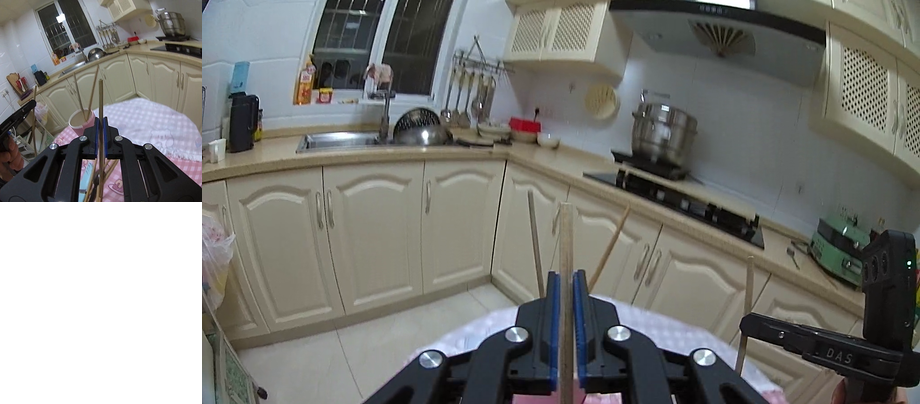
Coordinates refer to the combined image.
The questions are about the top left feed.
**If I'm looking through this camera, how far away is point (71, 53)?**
Around 153.4 cm.

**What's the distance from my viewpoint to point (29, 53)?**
Around 118.9 cm.

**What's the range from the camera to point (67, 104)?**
Around 127.2 cm.

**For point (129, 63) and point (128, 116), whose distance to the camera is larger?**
Point (129, 63).

